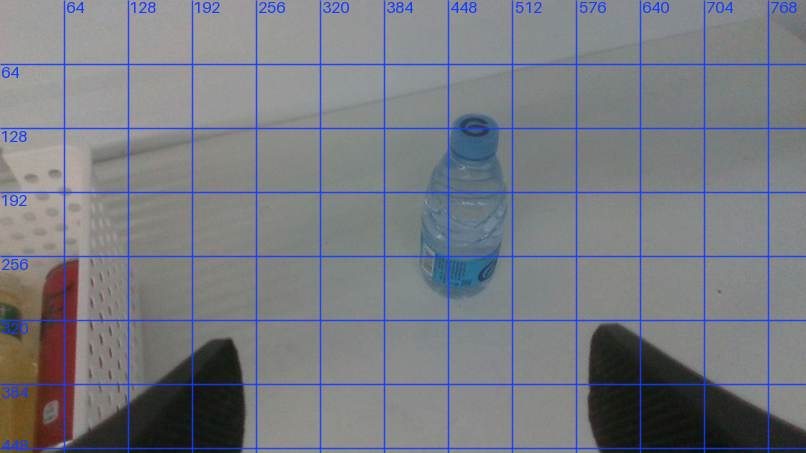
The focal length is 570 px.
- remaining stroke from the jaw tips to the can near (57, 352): 22cm.
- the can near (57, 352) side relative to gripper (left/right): Left.
